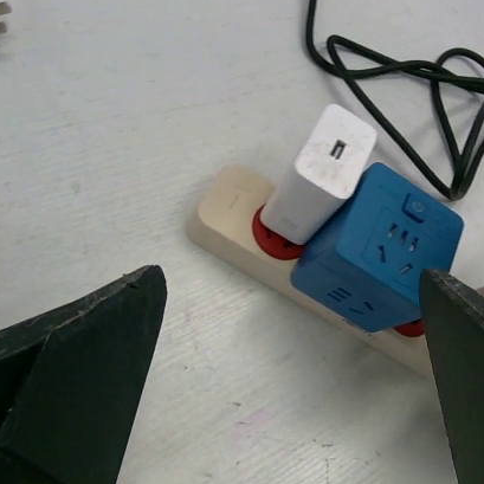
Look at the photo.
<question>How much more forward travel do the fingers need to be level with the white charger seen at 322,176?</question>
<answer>Still 3.0 inches.</answer>
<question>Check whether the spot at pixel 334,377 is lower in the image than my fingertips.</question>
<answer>Yes.</answer>
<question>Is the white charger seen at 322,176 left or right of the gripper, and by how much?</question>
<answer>Probably 0.5 inches right.</answer>
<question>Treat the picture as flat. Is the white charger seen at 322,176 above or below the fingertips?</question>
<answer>In the picture, the white charger seen at 322,176 is above the fingertips.</answer>
